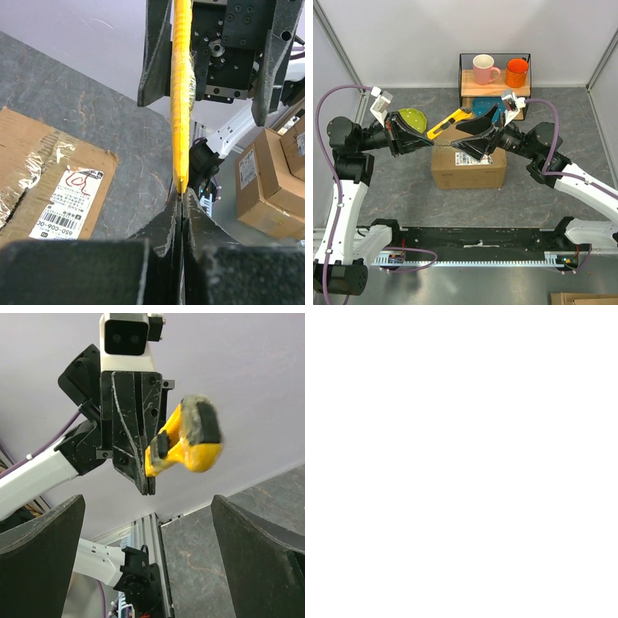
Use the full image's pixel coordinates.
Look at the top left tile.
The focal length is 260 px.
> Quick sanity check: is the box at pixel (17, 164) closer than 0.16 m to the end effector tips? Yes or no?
No.
